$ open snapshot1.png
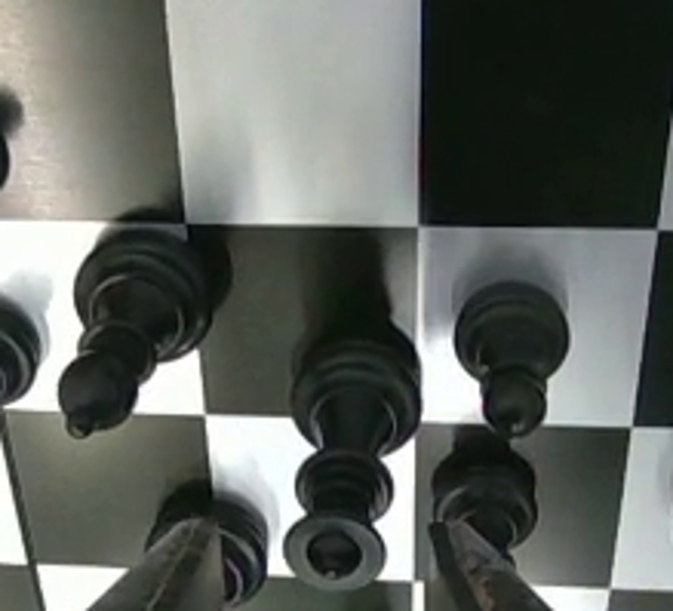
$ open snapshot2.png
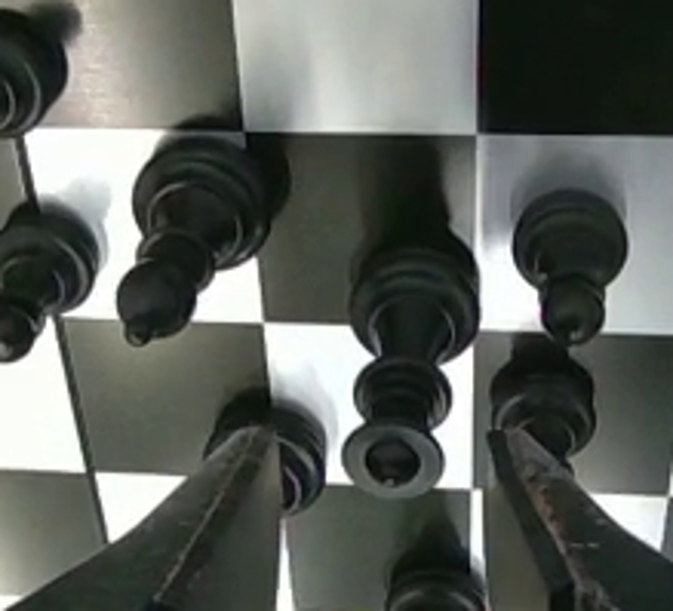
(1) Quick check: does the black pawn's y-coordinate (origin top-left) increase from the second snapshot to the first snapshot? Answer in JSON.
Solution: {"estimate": "yes"}
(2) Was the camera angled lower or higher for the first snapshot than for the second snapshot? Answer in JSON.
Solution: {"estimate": "higher"}
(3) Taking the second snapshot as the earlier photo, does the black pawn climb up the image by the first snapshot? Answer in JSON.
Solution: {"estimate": "no"}
